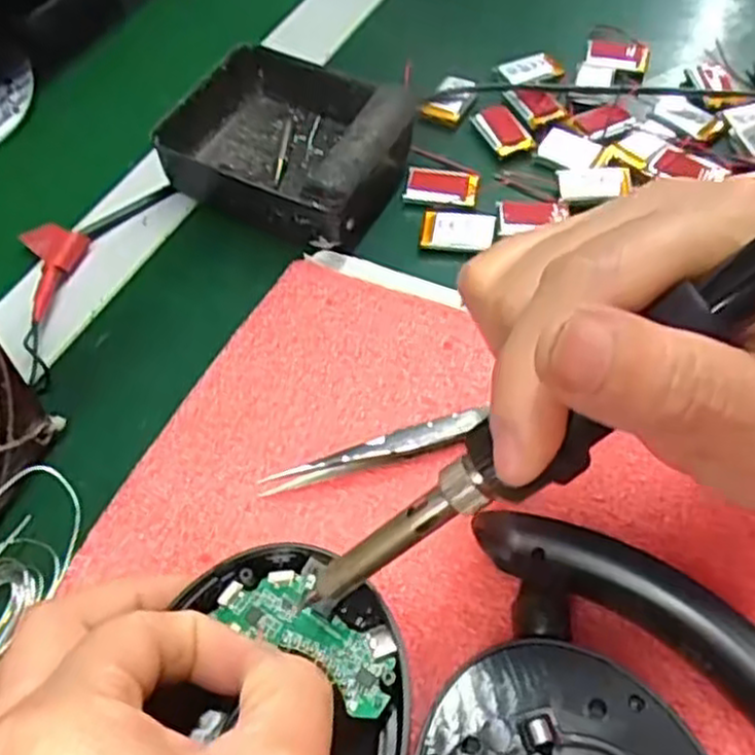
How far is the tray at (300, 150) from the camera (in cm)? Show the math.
Opposite edges: (162, 119), (399, 185)
Physical size ≈ 10.8 cm
Size in the image = √((399 - 162)² + (185 - 119)²) = 246 px
Focal length ≈ 780 px
Depth = focal length · physical size / size in the image = 780 · 10.8 / 246 = 34.2 cm
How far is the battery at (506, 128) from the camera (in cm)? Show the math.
Opposite edges: (489, 106), (525, 152)
Physical size ≈ 2.8 cm
Size in the image = √((525 - 489)² + (152 - 106)²) = 58 px
Depth = focal length · physical size / size in the image = 780 · 2.8 / 58 = 37.7 cm
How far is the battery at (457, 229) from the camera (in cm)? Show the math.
Opposite edges: (421, 229), (494, 234)
Physical size ≈ 3.1 cm
Size in the image = √((494 - 421)² + (234 - 229)²) = 73 px
Depth = focal length · physical size / size in the image = 780 · 3.1 / 73 = 33.1 cm
